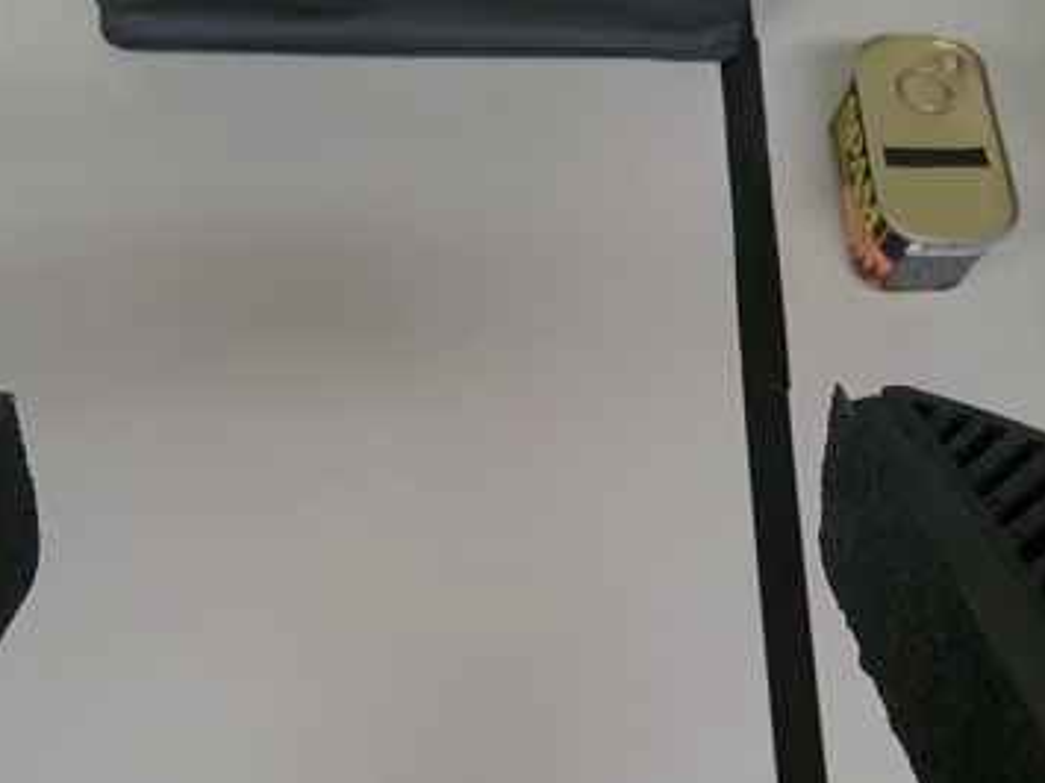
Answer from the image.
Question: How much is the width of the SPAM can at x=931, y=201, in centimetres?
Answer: 6.6 cm

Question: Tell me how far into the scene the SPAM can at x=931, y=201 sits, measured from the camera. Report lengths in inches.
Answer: 17.9 in

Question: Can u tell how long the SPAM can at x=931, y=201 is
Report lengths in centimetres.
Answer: 10.8 cm

